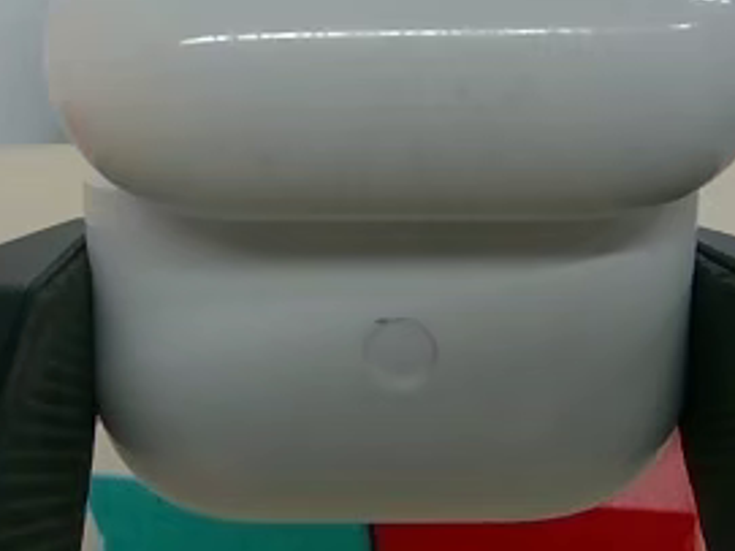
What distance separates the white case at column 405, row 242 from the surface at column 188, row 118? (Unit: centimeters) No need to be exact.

Around 2 centimetres.

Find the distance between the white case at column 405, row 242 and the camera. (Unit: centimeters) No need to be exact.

Around 8 centimetres.

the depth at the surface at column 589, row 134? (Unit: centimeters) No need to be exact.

Around 8 centimetres.

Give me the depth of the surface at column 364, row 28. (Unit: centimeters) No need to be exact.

Around 7 centimetres.

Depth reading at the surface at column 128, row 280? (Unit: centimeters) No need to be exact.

Around 9 centimetres.

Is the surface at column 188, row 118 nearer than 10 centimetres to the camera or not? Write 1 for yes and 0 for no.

1

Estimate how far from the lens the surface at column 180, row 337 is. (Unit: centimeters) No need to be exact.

Around 8 centimetres.

